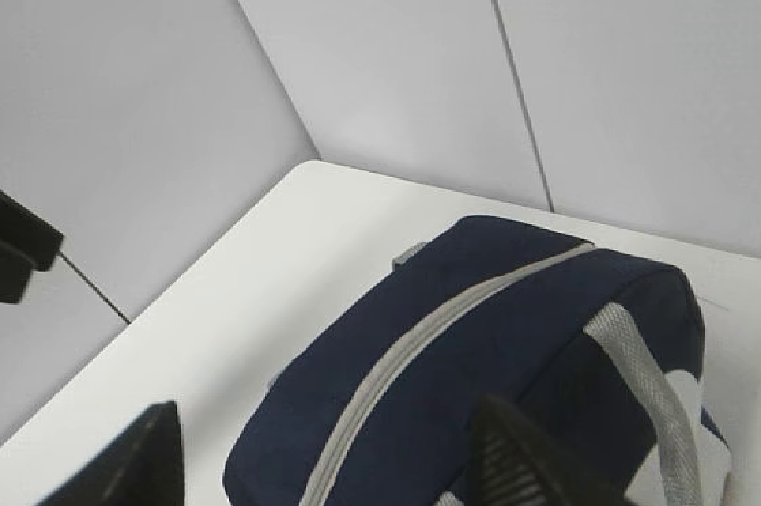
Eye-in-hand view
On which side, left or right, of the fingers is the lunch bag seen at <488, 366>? For the lunch bag seen at <488, 366>, it's right.
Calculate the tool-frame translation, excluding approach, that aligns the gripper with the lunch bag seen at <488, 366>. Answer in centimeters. The gripper should go 7.5 centimeters right and 7.2 centimeters down.
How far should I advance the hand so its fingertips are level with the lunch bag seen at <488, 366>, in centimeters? Still 15.0 centimeters.
